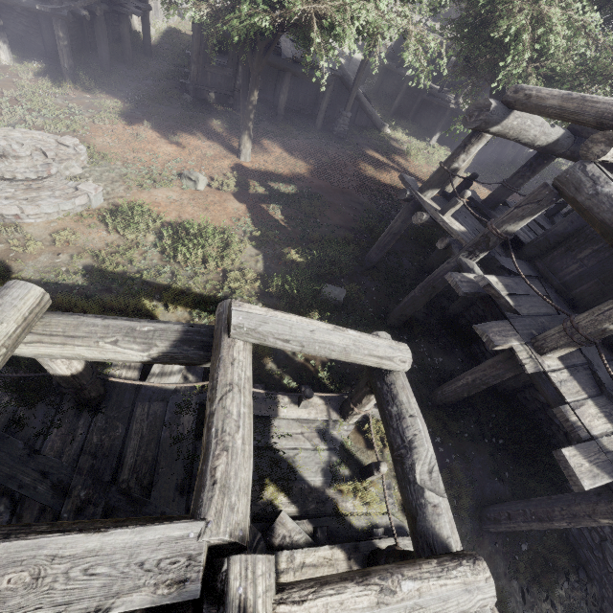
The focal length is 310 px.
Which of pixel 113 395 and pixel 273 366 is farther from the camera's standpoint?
pixel 273 366

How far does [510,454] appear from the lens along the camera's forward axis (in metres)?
6.77

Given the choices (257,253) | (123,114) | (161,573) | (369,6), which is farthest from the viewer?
(123,114)

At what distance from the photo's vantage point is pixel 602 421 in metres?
4.67

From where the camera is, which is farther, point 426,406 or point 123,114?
point 123,114

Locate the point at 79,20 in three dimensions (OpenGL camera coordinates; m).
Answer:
(-11.09, 13.93, -14.94)

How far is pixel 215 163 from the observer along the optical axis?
466 inches

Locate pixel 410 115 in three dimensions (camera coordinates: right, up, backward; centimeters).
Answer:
(812, 1493, -2395)

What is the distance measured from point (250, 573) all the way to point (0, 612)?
1.24 meters

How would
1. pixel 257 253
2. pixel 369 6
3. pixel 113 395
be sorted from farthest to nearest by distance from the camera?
pixel 257 253, pixel 369 6, pixel 113 395

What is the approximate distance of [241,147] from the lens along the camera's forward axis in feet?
40.1

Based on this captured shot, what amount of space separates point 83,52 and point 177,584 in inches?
890

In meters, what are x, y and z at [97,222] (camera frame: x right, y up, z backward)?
(-5.61, 2.25, -8.21)

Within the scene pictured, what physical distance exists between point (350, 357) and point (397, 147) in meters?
19.4

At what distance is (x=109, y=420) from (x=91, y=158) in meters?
9.12

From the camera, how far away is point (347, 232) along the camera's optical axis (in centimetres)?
1118

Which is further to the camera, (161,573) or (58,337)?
(58,337)

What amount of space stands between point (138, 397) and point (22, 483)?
5.48 feet

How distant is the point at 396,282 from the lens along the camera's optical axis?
32.7 feet

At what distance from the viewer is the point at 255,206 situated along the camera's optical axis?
1070 cm

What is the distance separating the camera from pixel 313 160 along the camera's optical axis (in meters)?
14.5

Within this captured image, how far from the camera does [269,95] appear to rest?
17.8 meters

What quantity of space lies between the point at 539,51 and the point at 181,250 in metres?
11.1
